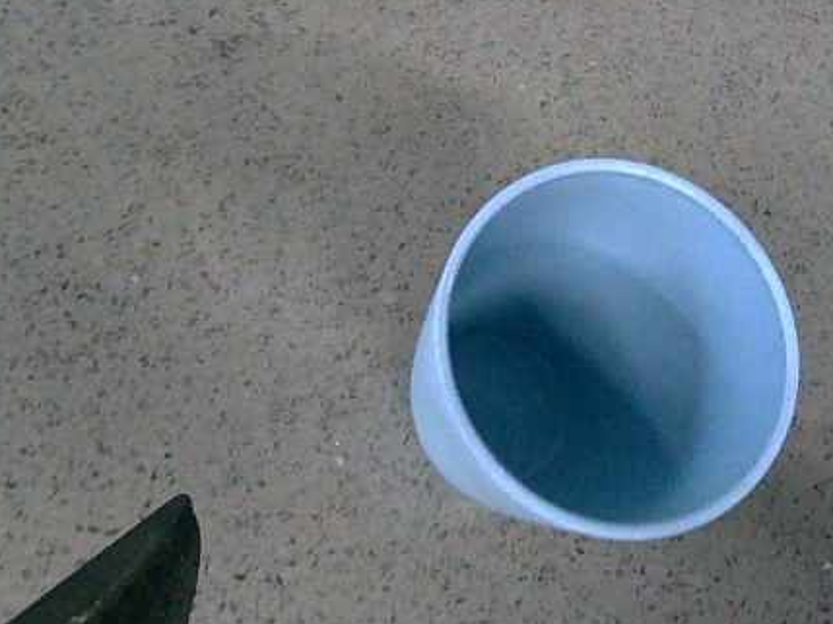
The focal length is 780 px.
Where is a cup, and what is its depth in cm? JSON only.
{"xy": [606, 372], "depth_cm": 22.9}
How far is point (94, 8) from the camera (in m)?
0.258
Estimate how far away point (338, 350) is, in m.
0.242
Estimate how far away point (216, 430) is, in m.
0.229
